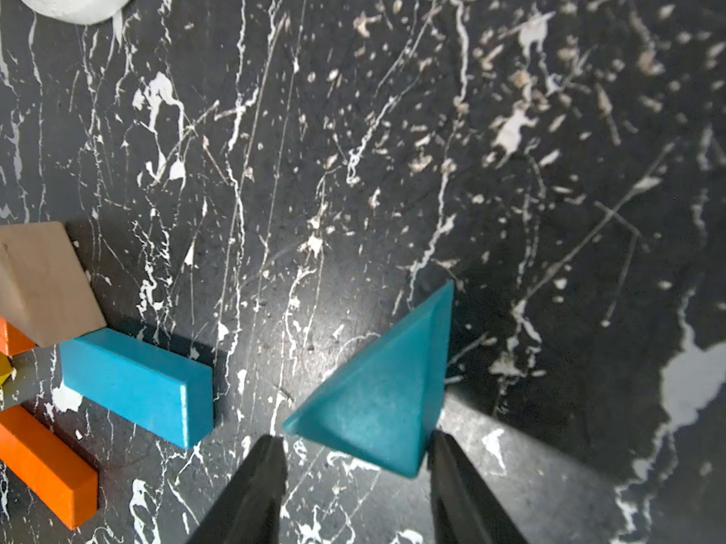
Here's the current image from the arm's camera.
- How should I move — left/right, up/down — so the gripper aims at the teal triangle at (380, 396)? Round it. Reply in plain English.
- 0 cm right and 2 cm up in the tool frame.
